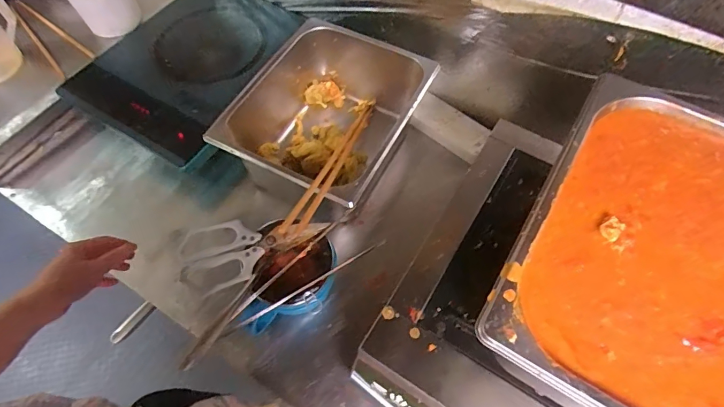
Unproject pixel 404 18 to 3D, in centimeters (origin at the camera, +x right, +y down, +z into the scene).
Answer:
(7.6, -33.1, 75.3)

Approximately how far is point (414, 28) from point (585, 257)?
0.55m

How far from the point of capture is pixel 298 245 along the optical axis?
2.020ft

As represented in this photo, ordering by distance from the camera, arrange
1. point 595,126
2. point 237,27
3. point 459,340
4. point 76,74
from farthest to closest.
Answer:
point 237,27 > point 76,74 > point 459,340 > point 595,126

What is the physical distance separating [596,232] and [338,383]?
41.5 cm

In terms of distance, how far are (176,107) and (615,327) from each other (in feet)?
2.40

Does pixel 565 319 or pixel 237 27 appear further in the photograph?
pixel 237 27

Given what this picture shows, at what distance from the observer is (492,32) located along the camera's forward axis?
0.68m

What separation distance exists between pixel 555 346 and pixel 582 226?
112 mm

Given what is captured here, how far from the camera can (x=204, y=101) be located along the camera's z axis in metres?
0.74

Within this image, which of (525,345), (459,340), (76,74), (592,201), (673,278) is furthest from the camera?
(76,74)

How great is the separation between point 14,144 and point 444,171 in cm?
80.1

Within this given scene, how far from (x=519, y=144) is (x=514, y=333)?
36.4 cm

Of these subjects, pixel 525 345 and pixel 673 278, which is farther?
pixel 673 278

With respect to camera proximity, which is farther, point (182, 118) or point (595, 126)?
point (182, 118)

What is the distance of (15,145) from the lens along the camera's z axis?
29.82 inches

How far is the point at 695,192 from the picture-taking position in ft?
1.27

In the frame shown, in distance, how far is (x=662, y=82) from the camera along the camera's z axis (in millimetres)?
578

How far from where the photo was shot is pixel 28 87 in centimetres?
77.4

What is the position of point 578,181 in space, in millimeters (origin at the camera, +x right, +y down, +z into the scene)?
(204, -20, 395)

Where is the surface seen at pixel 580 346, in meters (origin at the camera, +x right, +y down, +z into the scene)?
(0.169, 0.111, 0.323)

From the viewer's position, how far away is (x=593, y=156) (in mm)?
413

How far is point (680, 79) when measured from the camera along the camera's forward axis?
0.56 metres
